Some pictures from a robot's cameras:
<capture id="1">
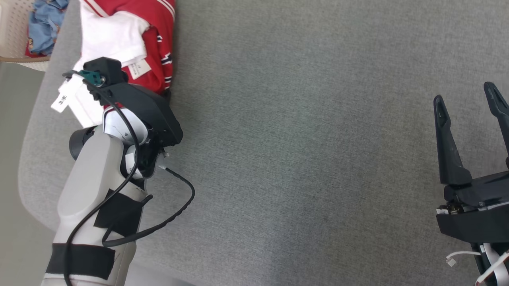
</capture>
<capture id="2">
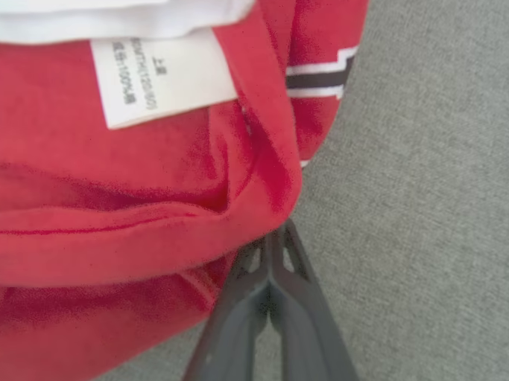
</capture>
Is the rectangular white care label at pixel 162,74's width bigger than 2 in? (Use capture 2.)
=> No
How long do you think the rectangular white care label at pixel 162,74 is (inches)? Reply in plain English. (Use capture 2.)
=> The maximum extent of the rectangular white care label at pixel 162,74 is roughly 1.2 in.
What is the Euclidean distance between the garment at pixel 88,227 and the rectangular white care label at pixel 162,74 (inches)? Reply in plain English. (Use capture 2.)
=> The distance of the garment at pixel 88,227 from the rectangular white care label at pixel 162,74 is about 1.5 in.
